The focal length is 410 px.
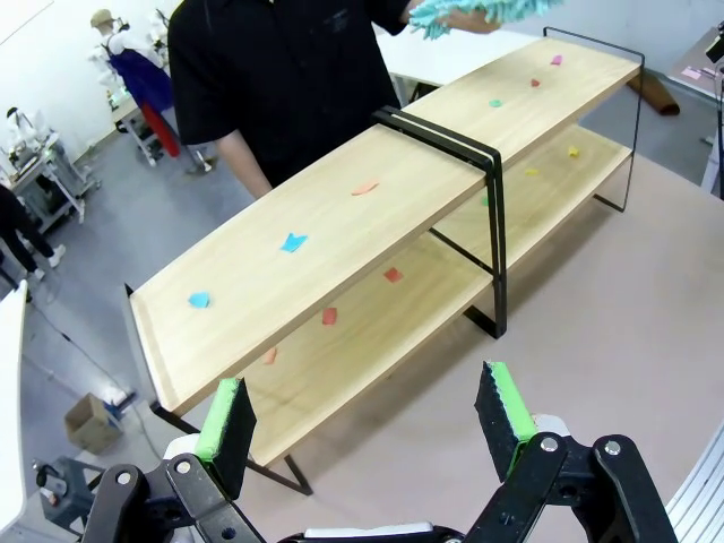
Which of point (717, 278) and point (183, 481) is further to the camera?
point (717, 278)

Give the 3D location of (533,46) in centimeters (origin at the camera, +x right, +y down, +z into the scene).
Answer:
(29.5, -39.9, 58.7)

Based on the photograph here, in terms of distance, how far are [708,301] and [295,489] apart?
0.777m

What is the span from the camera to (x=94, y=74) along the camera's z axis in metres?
4.088

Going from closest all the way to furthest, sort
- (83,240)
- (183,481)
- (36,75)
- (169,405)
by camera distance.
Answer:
(183,481)
(169,405)
(83,240)
(36,75)

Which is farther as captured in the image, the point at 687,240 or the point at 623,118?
the point at 623,118

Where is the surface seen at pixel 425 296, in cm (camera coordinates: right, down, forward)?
(8.6, 2.6, 55.4)

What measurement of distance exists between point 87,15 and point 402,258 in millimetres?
5632

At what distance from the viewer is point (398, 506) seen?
53.1 cm

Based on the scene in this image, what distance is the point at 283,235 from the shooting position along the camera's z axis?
433 millimetres

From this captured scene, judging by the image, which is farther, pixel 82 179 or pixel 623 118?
pixel 82 179

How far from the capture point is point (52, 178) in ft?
10.961

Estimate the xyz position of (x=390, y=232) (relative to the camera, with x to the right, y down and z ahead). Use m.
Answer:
(0.027, -0.043, 0.390)

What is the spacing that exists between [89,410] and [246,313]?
1881mm

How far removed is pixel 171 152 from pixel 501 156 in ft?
10.918

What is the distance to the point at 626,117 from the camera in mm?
2281

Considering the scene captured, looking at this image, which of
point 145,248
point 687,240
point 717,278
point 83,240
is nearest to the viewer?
point 717,278

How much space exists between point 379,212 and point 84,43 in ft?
18.625

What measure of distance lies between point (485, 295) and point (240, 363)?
49.5 cm

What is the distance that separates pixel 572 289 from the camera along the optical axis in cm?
67.1

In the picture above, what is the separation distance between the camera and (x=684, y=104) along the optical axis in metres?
2.218

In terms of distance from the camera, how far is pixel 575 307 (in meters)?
0.647

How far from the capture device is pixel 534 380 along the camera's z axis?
593 millimetres
